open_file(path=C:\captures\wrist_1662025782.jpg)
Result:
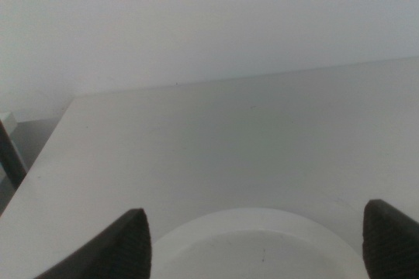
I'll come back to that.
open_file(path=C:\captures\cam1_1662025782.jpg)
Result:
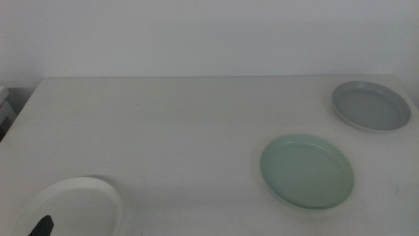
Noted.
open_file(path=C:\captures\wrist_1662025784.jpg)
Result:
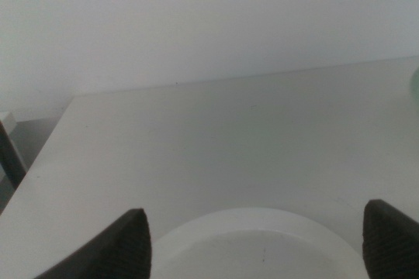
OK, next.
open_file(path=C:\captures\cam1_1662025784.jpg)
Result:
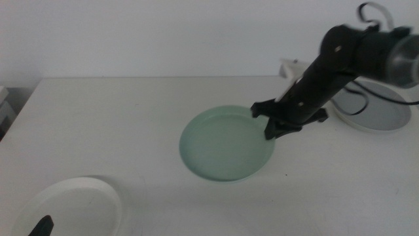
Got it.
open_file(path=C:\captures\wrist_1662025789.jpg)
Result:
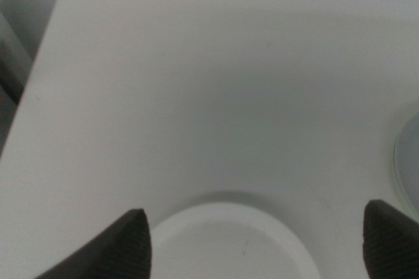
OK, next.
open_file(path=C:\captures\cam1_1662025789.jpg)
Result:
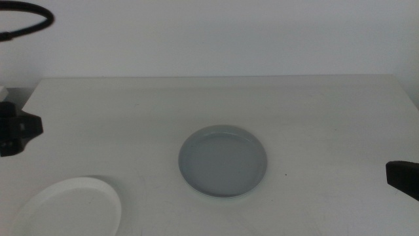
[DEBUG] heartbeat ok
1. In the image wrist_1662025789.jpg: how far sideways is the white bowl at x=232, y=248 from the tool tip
0.019 metres left
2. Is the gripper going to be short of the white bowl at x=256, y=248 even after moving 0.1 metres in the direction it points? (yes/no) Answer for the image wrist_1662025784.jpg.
Yes
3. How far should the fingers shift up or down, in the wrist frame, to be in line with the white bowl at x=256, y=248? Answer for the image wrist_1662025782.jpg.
0.126 metres down
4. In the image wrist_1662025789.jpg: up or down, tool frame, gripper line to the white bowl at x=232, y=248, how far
0.154 metres down
